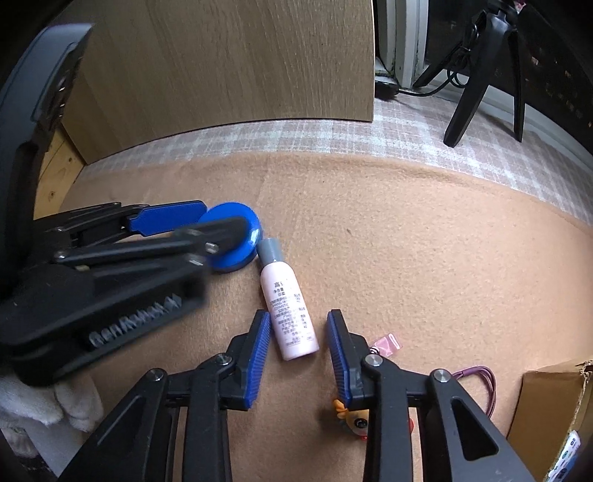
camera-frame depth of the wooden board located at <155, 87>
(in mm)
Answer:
175 mm
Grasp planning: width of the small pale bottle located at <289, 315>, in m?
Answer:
0.020 m
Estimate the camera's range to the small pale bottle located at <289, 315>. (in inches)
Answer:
4.7 in
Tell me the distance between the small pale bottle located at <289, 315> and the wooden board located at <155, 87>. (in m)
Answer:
0.291 m
